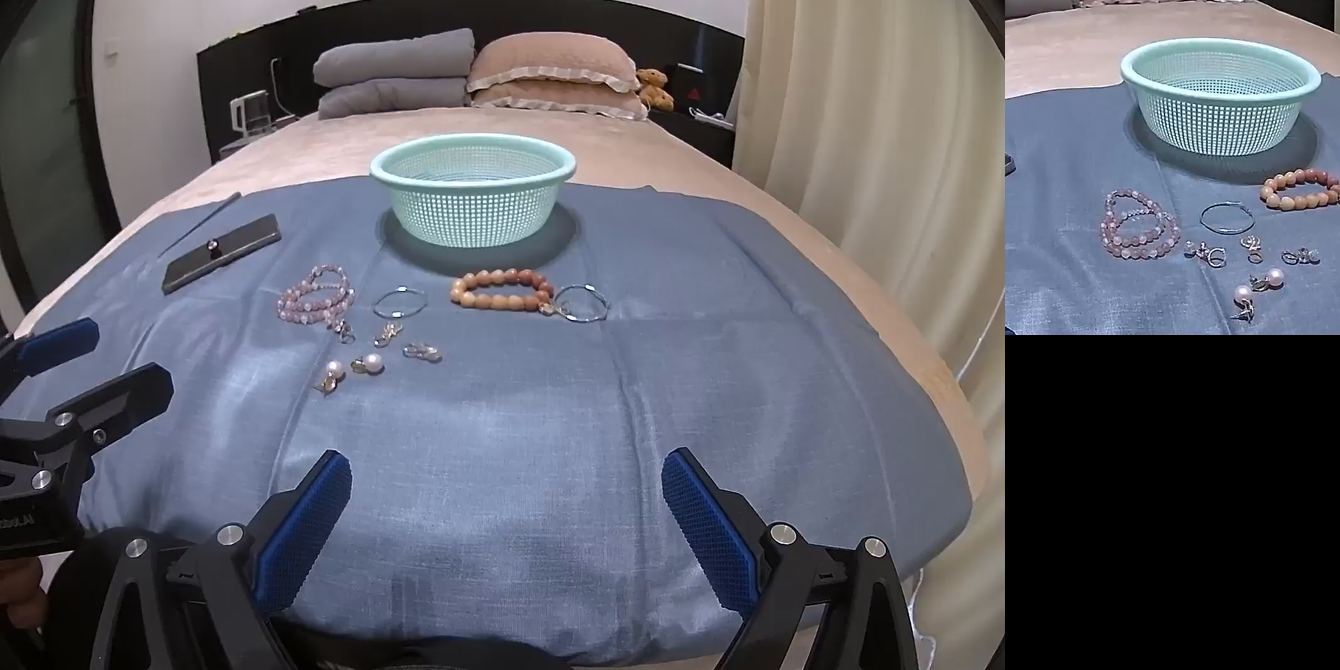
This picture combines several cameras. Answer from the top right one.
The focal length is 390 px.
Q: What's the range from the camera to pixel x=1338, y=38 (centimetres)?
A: About 97.2 cm.
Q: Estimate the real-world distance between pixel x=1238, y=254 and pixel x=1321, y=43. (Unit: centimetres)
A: Roughly 77.0 cm.
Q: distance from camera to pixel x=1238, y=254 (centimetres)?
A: It's 26.8 cm away.
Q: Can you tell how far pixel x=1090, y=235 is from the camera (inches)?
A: Estimated at 11.0 in.
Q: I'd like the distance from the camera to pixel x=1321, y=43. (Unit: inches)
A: The camera is 34.3 in from pixel x=1321, y=43.
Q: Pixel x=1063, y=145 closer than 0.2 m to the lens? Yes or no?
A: no
